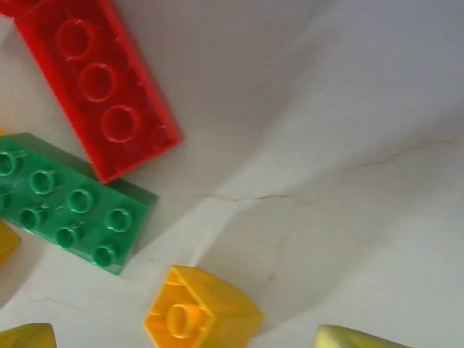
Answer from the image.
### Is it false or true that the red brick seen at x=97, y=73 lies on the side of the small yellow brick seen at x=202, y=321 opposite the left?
false

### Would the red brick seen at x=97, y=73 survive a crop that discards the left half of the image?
no

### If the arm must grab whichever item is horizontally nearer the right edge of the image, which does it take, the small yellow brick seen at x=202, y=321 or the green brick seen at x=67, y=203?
the small yellow brick

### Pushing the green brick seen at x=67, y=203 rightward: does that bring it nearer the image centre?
yes

